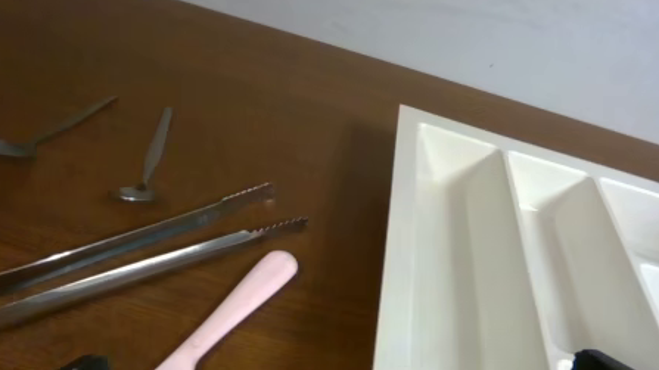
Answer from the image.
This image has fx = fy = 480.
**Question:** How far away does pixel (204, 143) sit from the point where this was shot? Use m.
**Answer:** I'd say 0.389 metres.

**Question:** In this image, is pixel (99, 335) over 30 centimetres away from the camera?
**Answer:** no

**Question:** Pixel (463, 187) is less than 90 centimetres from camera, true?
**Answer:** yes

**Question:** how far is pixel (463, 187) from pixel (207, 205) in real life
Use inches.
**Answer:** Best guess: 8.4 inches.

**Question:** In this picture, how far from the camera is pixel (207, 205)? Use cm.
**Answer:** It's 33.2 centimetres away.

